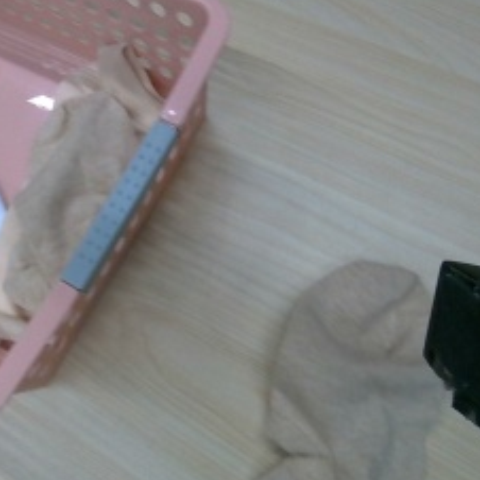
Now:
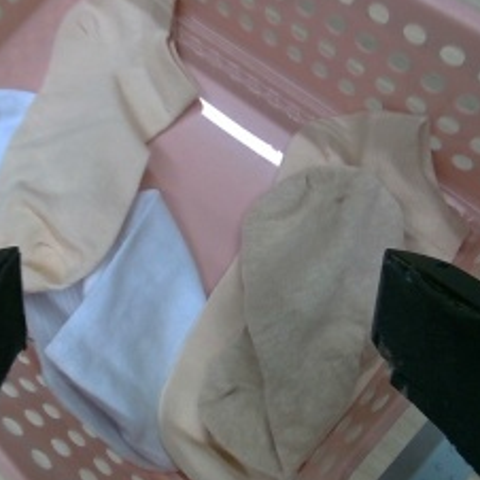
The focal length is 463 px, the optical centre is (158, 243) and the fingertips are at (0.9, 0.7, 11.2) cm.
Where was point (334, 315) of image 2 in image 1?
[80, 188]
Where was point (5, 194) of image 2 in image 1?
out of view
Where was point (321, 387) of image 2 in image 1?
[78, 241]
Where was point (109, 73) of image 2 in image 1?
out of view
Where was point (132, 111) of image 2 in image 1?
out of view
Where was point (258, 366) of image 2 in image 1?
[41, 243]
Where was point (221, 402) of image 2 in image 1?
[18, 276]
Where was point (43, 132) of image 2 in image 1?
out of view
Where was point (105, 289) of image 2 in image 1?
out of view
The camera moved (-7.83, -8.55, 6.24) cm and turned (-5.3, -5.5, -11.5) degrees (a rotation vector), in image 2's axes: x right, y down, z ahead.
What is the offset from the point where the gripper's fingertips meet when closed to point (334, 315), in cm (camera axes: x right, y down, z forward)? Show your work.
Match in image 1: (80, 188)
Lens distortion: small
Corrected for the turn = (80, 188) rotated by (5.3, 5.5, 11.5) degrees = (141, 135)
Parallax in x = 141 − 334 = -193 px
Pixels from centre = 141 − 158 = -17 px
Depth = (focal length × move right − pixels from centre × move ahead) ÷ parallax = (463 × (-7.83) − (-17) × 6.24) ÷ (-193) = (-3625.29 − (-106.08)) ÷ (-193) = -3519.21 ÷ (-193) = 18.2 cm
Right of the camera = (x − centre x) × depth ÷ focal length = (334 − 158) × 18.2 ÷ 463 = 6.9 cm
Down from the camera = (y − centre y) × depth ÷ focal length = (315 − 243) × 18.2 ÷ 463 = 2.8 cm
Offset = (right, down, depth) − fingertips = (6.9, 2.8, 18.2) − (0.9, 0.7, 11.2) = (6.0, 2.1, 7.0) cm
If I closed now, would that point be between the fingertips? no
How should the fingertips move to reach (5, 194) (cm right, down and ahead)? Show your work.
Match in image 1: out of view, so can't triangulate
Depth ≈ 23.0 cm
Right of the camera = (x − centre x) × depth ÷ focal length = (5 − 158) × 23.0 ÷ 463 = -7.6 cm
Down from the camera = (y − centre y) × depth ÷ focal length = (194 − 243) × 23.0 ÷ 463 = -2.4 cm
Offset = (right, down, depth) − fingertips = (-7.6, -2.4, 23.0) − (0.9, 0.7, 11.2) = (-8.5, -3.1, 11.8) cm
If I closed now, would that point be between the fingertips? no
